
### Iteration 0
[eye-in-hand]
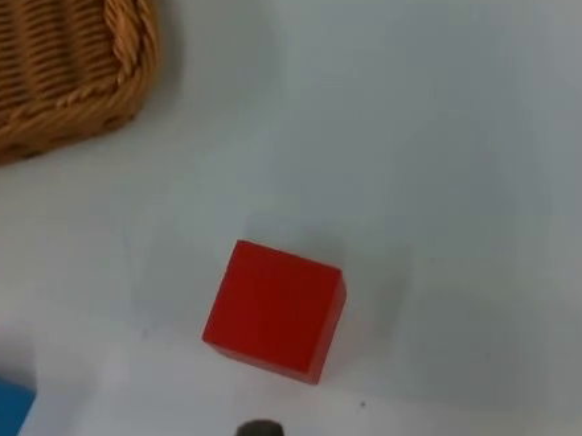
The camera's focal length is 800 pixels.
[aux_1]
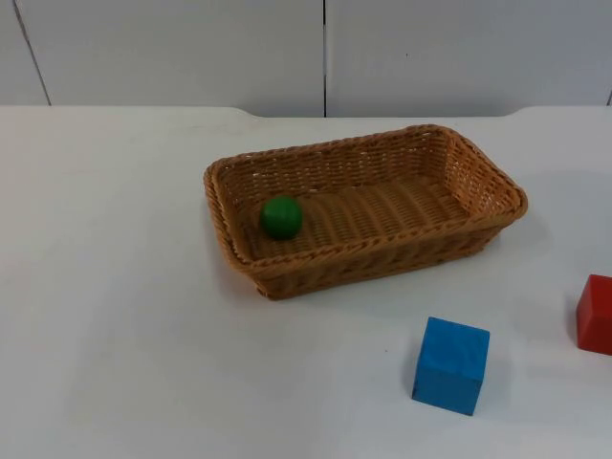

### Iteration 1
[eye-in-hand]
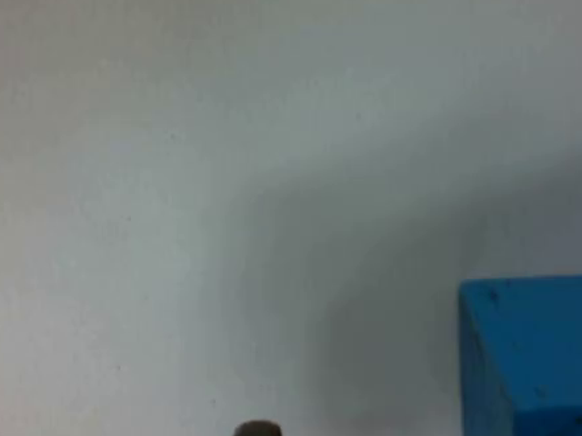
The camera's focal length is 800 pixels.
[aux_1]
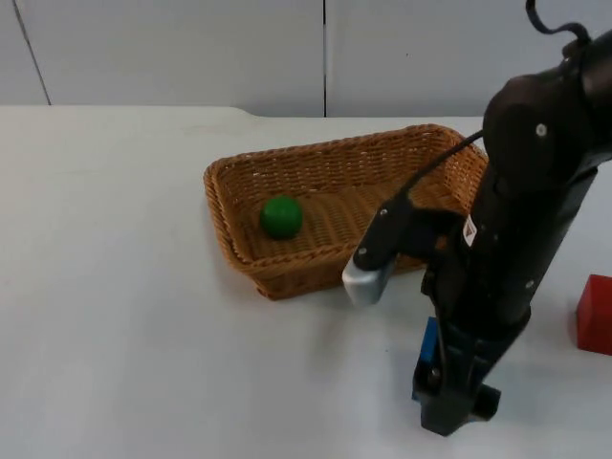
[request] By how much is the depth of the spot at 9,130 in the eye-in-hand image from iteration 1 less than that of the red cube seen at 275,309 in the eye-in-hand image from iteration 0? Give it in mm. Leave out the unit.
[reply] 209
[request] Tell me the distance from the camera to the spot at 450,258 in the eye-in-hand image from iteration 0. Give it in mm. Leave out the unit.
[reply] 394
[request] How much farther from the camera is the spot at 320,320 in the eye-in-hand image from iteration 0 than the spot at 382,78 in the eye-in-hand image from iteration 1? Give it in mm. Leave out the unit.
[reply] 210
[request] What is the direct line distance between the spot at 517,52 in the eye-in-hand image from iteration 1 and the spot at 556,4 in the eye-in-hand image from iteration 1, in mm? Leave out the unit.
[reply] 9
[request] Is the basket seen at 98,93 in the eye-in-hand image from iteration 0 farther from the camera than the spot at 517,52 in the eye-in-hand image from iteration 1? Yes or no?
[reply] yes
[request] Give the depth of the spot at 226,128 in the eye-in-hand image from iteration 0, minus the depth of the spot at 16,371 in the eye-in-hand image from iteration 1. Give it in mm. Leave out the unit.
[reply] 288
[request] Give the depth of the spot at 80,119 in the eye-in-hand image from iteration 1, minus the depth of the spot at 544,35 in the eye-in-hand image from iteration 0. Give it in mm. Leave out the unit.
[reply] -295
